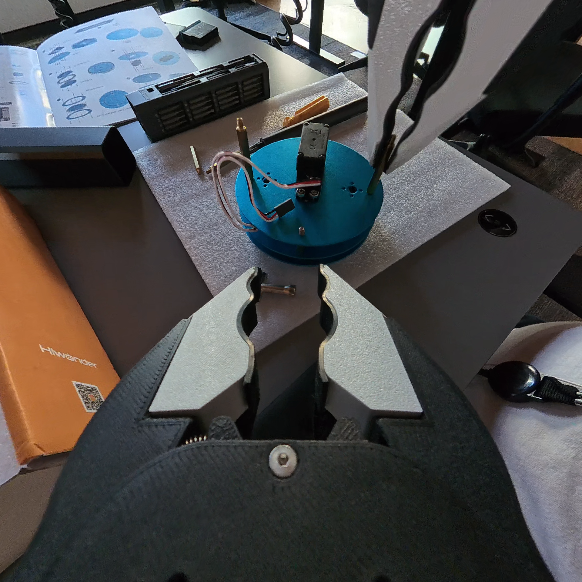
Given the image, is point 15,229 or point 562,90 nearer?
point 15,229

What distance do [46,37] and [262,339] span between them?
3.38 meters

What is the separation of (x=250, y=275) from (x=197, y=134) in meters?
0.27

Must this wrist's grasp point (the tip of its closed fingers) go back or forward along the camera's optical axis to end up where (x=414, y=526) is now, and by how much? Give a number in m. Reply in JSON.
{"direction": "back", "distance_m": 0.111}

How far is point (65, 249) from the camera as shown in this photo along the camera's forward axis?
227 millimetres

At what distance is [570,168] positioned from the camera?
127.1 centimetres

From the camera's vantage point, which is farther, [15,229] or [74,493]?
[15,229]

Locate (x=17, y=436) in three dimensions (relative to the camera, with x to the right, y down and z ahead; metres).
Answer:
(-0.097, 0.051, 0.086)

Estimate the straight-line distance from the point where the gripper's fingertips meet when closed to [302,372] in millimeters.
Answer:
78

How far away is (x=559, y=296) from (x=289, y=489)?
0.44 meters

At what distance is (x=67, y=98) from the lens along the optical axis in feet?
1.08

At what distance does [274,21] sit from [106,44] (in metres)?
2.54

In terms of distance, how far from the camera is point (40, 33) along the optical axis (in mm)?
1970

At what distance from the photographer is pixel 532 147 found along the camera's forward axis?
1.34 m

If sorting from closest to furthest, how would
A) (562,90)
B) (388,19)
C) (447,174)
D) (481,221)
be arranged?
(388,19), (481,221), (447,174), (562,90)

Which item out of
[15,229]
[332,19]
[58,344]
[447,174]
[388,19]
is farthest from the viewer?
[332,19]

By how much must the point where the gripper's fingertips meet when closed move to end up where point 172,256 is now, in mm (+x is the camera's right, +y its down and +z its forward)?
(-107, -17, 70)

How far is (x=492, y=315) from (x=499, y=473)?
18.7 centimetres

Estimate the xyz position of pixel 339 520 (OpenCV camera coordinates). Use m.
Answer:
(0.008, 0.040, 0.043)

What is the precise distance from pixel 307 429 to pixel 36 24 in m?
3.48

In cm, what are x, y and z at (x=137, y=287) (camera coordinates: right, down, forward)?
(-13.1, -0.3, 20.9)

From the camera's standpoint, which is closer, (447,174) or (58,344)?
(58,344)

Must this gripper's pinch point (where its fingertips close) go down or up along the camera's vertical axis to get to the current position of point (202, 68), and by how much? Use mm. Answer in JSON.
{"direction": "up", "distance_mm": 331}

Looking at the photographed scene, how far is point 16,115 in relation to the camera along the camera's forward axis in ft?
0.99

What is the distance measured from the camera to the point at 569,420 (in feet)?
0.49

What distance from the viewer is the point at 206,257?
0.22 metres

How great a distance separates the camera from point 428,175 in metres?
0.26
